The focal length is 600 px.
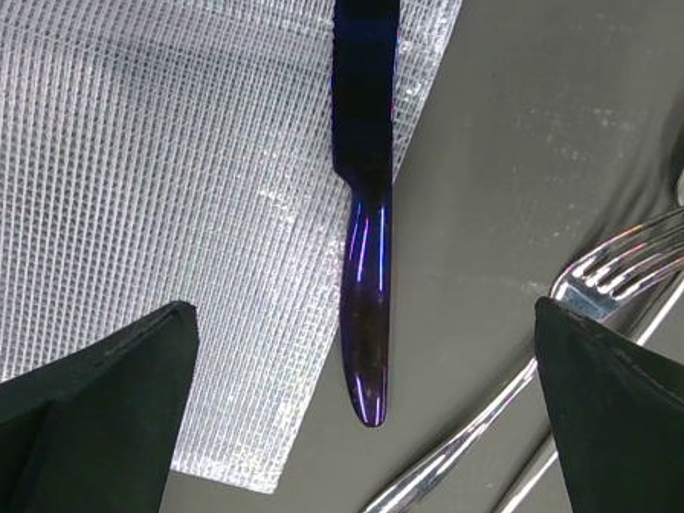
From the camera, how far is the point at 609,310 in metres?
0.21

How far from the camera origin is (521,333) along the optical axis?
0.22 meters

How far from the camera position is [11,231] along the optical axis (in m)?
0.20

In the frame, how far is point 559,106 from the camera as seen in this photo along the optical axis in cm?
18.1

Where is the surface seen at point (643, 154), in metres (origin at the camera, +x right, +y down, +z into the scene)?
(0.097, -0.033, 0.187)

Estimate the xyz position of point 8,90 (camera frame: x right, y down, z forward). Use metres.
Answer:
(-0.101, -0.050, 0.181)

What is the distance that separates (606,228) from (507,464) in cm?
10.7

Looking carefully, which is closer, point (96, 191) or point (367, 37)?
point (367, 37)

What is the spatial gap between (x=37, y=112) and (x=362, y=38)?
0.10 metres

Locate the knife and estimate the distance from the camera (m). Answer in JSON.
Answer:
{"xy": [367, 176], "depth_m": 0.187}

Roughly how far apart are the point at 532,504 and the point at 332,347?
0.12 m

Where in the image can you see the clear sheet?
(92, 100)

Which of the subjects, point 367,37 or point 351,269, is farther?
point 351,269

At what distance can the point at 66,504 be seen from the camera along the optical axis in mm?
88

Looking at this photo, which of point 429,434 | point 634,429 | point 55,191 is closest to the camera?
point 634,429

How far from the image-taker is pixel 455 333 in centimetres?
21.7

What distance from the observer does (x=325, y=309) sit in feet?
0.70

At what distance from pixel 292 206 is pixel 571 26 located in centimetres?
10.2

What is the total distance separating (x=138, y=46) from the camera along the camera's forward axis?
0.576ft
